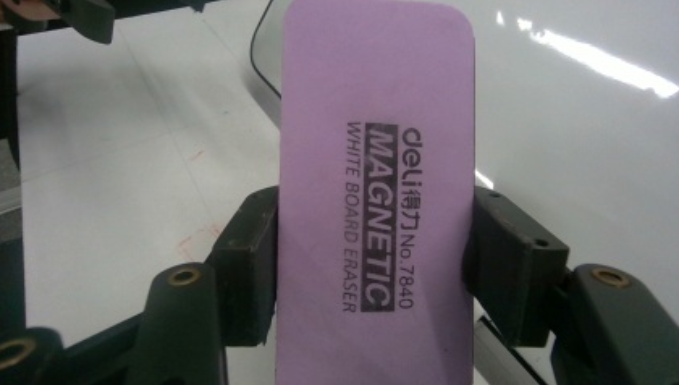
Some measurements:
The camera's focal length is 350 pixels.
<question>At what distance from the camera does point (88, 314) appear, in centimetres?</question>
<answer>19.1 centimetres</answer>
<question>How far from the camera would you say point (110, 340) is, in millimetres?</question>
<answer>61 millimetres</answer>
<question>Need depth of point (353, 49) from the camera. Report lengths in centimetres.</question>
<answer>8.8 centimetres</answer>
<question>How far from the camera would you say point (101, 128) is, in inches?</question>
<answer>11.6 inches</answer>
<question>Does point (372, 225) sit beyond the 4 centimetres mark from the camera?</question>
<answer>yes</answer>
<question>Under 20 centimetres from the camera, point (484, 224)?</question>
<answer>yes</answer>
